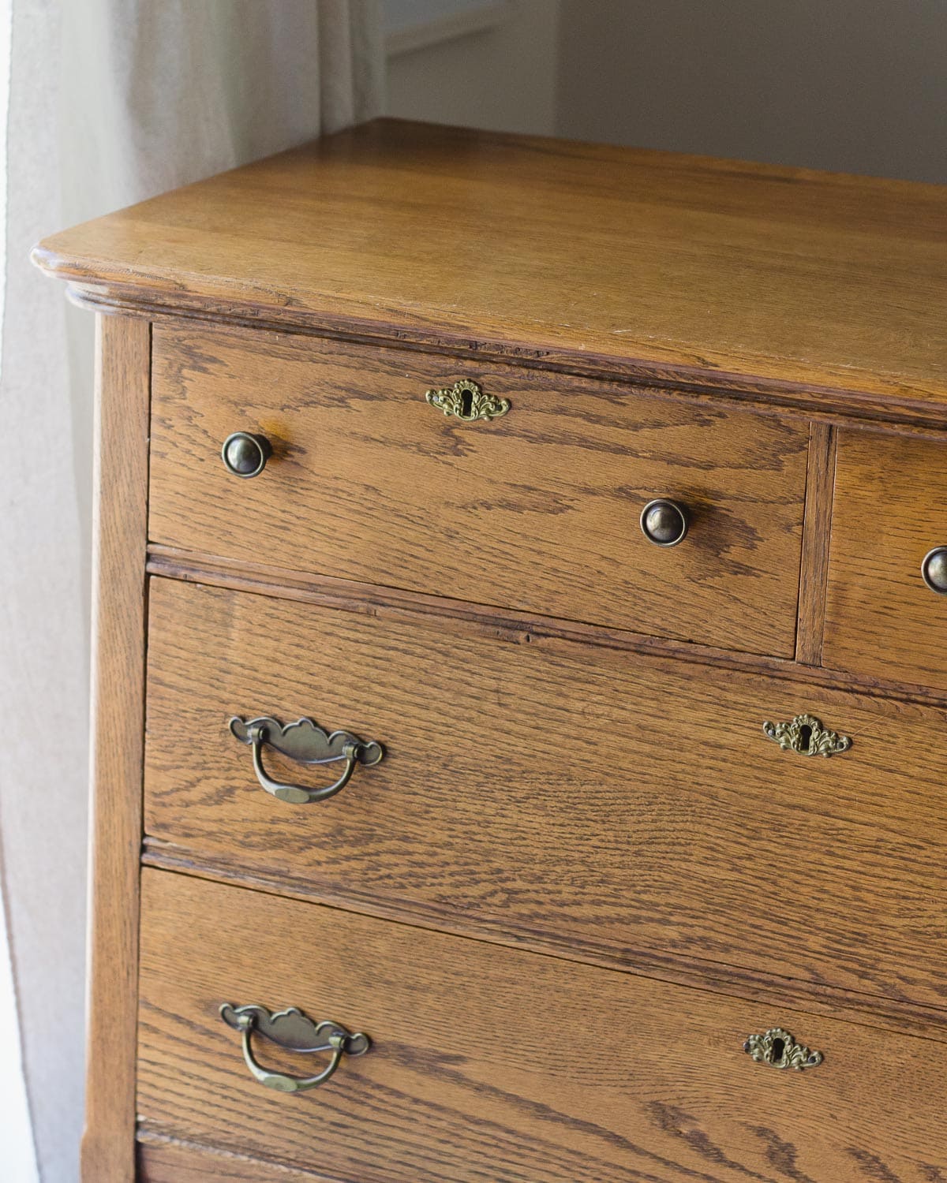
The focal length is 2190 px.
How far away from the viewer does the metal drawer hardware at <305, 752> sit? Round it. 5 feet.
Measure the top drawer at <480, 483> to the brass keyhole escutcheon at <806, 737>, straight line. Round it. It's about 1 foot.
Find the real distance, not the image one, between pixel <218, 756> and pixel <572, 454>. Round it. Straight line: 1 foot.
Need depth of pixel <630, 330> from the camera. Round it. Roughly 4 feet.
2 feet: is pixel <572, 454> farther than that from the camera? Yes.
